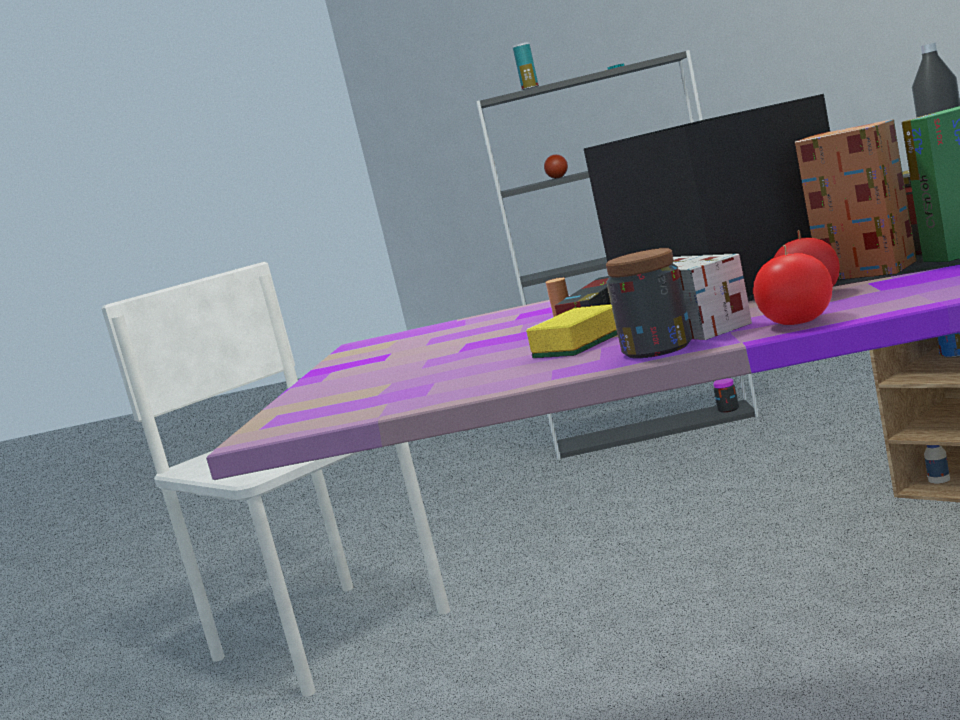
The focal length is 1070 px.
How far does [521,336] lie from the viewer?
1.44m

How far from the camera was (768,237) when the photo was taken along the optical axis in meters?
1.33

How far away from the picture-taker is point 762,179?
4.343 ft

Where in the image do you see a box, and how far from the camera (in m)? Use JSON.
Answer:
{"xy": [858, 198], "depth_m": 1.256}

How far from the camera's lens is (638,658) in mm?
2022

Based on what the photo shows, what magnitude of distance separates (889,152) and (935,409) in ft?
4.98

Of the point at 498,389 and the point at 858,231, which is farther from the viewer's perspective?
the point at 858,231

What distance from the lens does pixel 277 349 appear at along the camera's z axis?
2604 millimetres

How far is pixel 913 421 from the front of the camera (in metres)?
2.54

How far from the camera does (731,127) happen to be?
1303 mm

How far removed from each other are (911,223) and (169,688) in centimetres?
184.8

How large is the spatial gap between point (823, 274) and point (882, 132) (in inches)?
10.36

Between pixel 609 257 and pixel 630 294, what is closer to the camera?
pixel 630 294

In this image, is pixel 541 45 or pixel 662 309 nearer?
pixel 662 309

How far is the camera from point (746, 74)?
178.34 inches

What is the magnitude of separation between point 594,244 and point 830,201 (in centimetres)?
415.3

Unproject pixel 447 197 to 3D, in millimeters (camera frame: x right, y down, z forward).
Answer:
(-185, -923, 6096)

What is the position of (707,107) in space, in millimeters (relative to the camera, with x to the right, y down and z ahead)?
(999, -1108, 4711)
